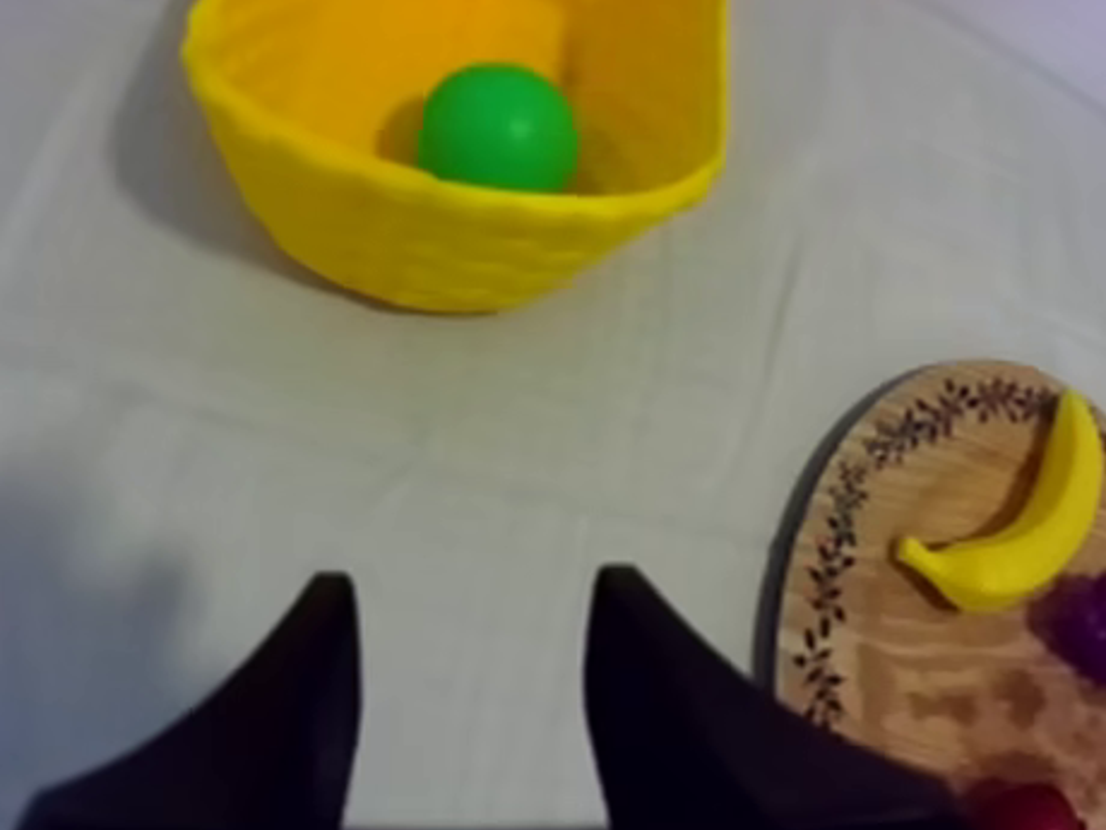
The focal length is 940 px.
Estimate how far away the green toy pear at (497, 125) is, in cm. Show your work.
Physical span ≈ 6.4 cm
Edges: (424, 115), (578, 137)
Span in the image = sqrt((578 - 424)^2 + (137 - 115)^2) = 156 px
Depth = focal length * physical span / span in the image = 940 * 6.4 / 156 = 38.6 cm
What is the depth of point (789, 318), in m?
0.43
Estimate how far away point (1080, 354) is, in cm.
47.1
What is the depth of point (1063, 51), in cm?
52.6
